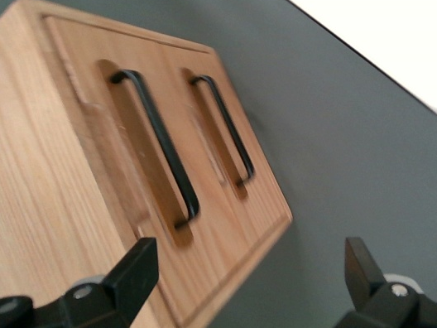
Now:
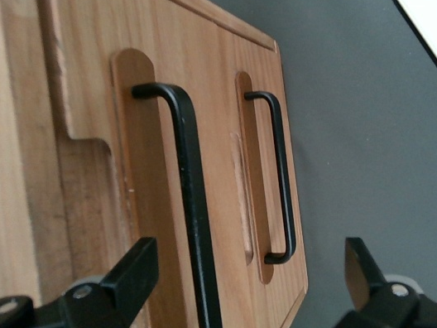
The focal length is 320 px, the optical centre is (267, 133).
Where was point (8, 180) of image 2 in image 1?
[62, 124]
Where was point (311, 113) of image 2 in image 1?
[253, 89]
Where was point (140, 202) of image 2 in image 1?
[129, 134]
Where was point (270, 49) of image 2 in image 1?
[206, 52]
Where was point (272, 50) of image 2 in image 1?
[208, 53]
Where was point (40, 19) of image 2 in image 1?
[56, 52]
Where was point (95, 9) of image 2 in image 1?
[79, 43]
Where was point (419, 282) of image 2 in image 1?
[367, 182]
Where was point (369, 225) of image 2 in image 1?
[319, 154]
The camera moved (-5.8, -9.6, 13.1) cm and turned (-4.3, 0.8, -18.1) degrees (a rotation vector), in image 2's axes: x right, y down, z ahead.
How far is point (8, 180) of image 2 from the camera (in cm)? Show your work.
Match in image 1: (62, 124)
Lens distortion: small
Without the rotation = (62, 124) rotated by (4.3, -0.8, 18.1) degrees = (70, 35)
Shift in y = 35 - 180 = -145 px
Pixels from centre = 35 - 133 = -98 px
Depth = (focal length * move down - pixels from centre * move ahead) / shift = (320 * (-9.6) - (-98) * 13.1) / (-145) = (-3072 - (-1283.8)) / (-145) = -1788.2 / (-145) = 12.3 cm
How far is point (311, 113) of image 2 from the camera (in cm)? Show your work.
Match in image 1: (253, 89)
Lens distortion: small
Without the rotation = (253, 89) rotated by (4.3, -0.8, 18.1) degrees = (267, 62)
Shift in y = 62 - 113 = -51 px
Pixels from centre = 62 - 133 = -71 px
Depth = (focal length * move down - pixels from centre * move ahead) / shift = (320 * (-9.6) - (-71) * 13.1) / (-51) = (-3072 - (-930.1)) / (-51) = -2141.9 / (-51) = 42.0 cm
